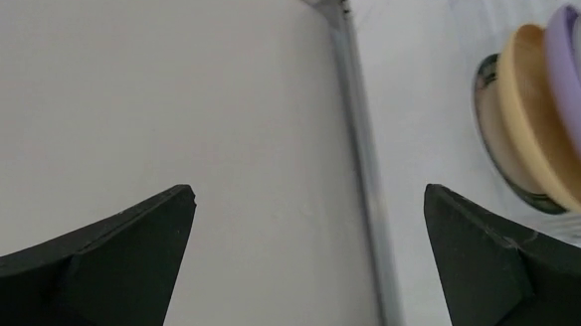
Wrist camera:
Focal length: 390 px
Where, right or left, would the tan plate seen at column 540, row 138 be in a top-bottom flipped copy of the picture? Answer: right
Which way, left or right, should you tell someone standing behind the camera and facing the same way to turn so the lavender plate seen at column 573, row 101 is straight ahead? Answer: right
